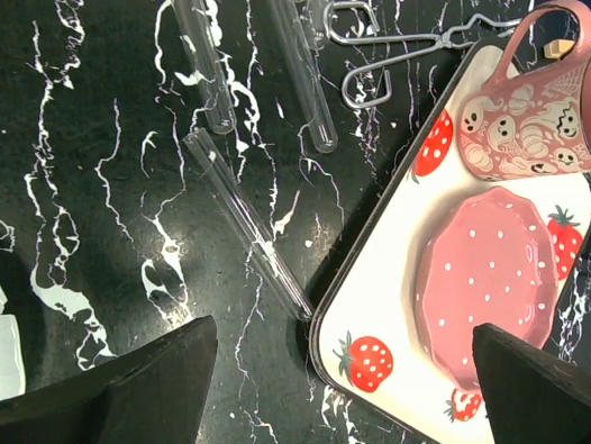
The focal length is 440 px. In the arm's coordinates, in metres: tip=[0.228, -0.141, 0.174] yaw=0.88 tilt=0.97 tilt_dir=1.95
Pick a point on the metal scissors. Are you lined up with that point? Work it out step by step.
Metal scissors: at (446, 42)
Going straight down, the gripper lands at: (203, 289)
Offset right in the image ≈ 0.209 m
Offset up in the image ≈ 0.212 m
Image right, in the arm's axes = (cos(yaw), sin(yaw)) = (cos(0.88), sin(0.88)) = (0.637, 0.771)
Image up, in the arm's axes = (-sin(yaw), cos(yaw)) = (-0.771, 0.637)
Move = offset right * image right + offset up * image up = 0.209 * (0.637, 0.771) + 0.212 * (-0.771, 0.637) = (-0.030, 0.296) m
New position = tip + move = (0.228, -0.141) + (-0.030, 0.296) = (0.198, 0.155) m
Distance to move = sqrt((-0.030)^2 + 0.296^2) = 0.298 m
Lined up (within 0.02 m)? 0.298 >= 0.02, so no
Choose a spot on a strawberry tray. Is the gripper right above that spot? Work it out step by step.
Strawberry tray: at (379, 270)
Going straight down, the gripper lands at: (203, 289)
Offset right in the image ≈ 0.139 m
Offset up in the image ≈ 0.010 m
Image right, in the arm's axes = (cos(yaw), sin(yaw)) = (cos(0.88), sin(0.88)) = (0.637, 0.771)
Image up, in the arm's axes = (-sin(yaw), cos(yaw)) = (-0.771, 0.637)
Move = offset right * image right + offset up * image up = 0.139 * (0.637, 0.771) + 0.010 * (-0.771, 0.637) = (0.081, 0.114) m
New position = tip + move = (0.228, -0.141) + (0.081, 0.114) = (0.309, -0.027) m
Distance to move = sqrt(0.081^2 + 0.114^2) = 0.140 m
Lined up (within 0.02 m)? 0.140 >= 0.02, so no
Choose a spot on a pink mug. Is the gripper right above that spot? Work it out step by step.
Pink mug: at (530, 112)
Going straight down, the gripper lands at: (203, 289)
Offset right in the image ≈ 0.219 m
Offset up in the image ≈ 0.132 m
Image right, in the arm's axes = (cos(yaw), sin(yaw)) = (cos(0.88), sin(0.88)) = (0.637, 0.771)
Image up, in the arm's axes = (-sin(yaw), cos(yaw)) = (-0.771, 0.637)
Move = offset right * image right + offset up * image up = 0.219 * (0.637, 0.771) + 0.132 * (-0.771, 0.637) = (0.038, 0.253) m
New position = tip + move = (0.228, -0.141) + (0.038, 0.253) = (0.266, 0.112) m
Distance to move = sqrt(0.038^2 + 0.253^2) = 0.256 m
Lined up (within 0.02 m)? 0.256 >= 0.02, so no
